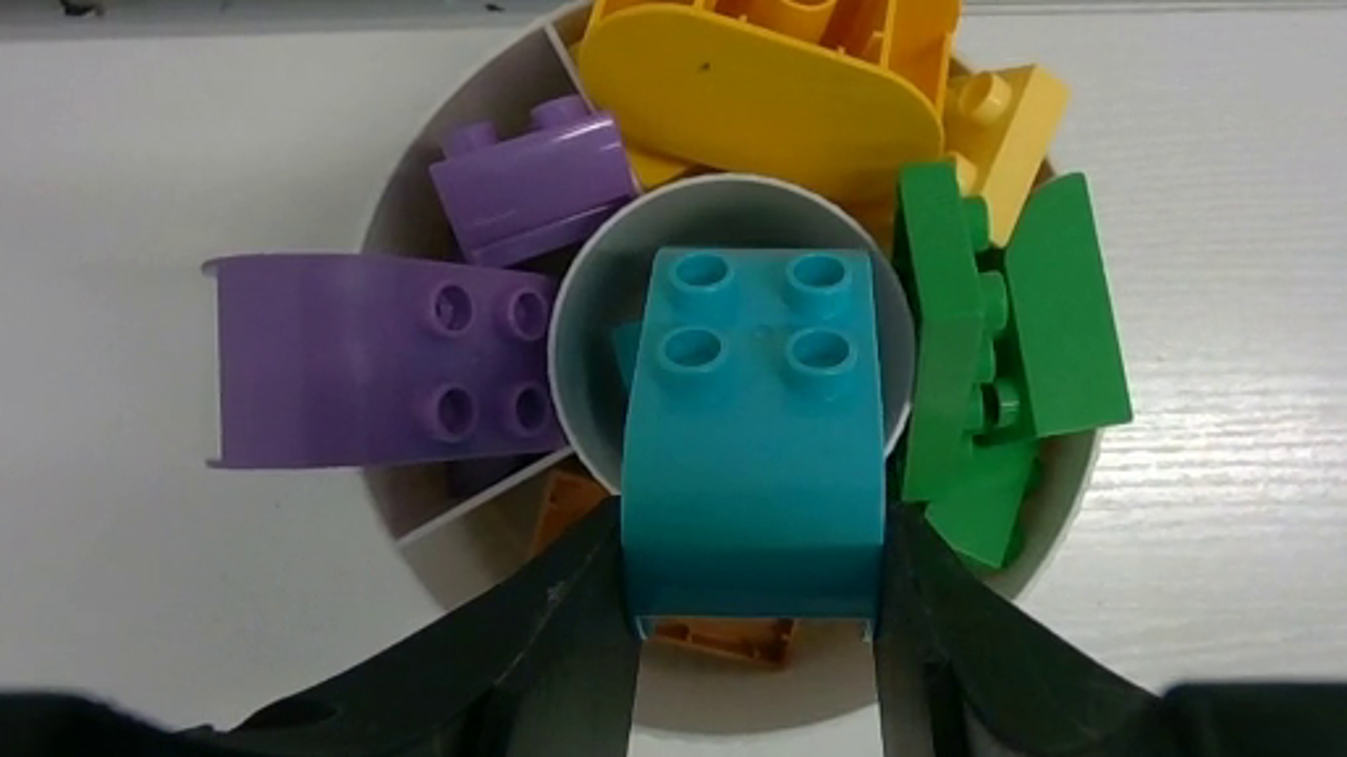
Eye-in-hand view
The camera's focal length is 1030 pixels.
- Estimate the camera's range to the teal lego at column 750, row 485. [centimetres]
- About 12.6 cm
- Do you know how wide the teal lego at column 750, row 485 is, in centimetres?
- About 3.2 cm
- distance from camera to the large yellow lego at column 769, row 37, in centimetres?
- About 15.4 cm
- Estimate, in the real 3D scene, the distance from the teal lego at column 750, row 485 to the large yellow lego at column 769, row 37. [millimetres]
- About 71 mm
